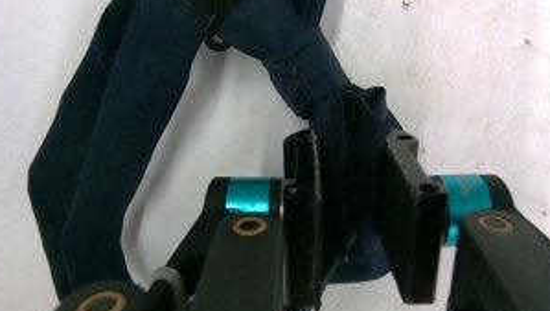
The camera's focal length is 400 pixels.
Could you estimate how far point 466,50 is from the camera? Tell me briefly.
Close to 0.112m.
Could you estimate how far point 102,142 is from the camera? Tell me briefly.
Close to 0.096m.
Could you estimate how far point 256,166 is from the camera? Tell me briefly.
Close to 0.115m.
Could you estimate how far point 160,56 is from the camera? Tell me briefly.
Close to 0.094m.
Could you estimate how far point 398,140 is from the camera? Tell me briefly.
Close to 0.089m.
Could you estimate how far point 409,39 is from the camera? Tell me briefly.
Close to 0.112m.
